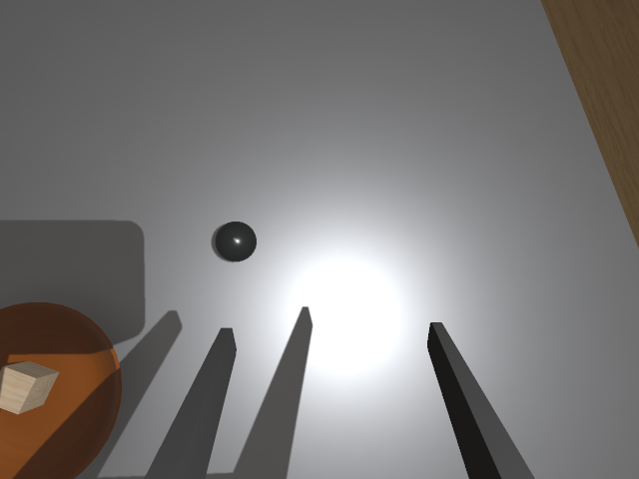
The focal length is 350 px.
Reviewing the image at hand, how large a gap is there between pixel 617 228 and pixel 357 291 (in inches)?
12.14

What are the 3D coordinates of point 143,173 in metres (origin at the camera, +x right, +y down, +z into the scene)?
(-0.186, -0.070, 0.368)

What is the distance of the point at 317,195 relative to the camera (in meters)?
0.378

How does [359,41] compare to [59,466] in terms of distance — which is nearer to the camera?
[59,466]

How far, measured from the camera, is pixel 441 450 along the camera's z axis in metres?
0.337

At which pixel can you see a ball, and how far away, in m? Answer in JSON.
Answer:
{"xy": [236, 241], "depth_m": 0.322}

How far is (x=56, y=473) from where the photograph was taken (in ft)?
0.960

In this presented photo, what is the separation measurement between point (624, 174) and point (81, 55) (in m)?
1.834

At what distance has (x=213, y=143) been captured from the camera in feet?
1.247

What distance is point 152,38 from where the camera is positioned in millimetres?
399

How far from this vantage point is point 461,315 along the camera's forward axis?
1.193 feet

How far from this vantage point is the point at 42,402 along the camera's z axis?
1.028 ft

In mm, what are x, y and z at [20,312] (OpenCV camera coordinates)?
(-266, 65, 311)

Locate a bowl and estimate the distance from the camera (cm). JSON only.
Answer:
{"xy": [71, 398], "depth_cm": 31.9}

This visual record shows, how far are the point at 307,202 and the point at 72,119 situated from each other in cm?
26.7

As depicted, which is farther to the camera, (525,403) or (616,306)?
(616,306)

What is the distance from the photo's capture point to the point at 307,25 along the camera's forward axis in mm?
418

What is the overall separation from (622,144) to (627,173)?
0.419ft

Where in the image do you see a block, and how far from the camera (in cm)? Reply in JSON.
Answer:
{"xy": [25, 386], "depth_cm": 29.1}
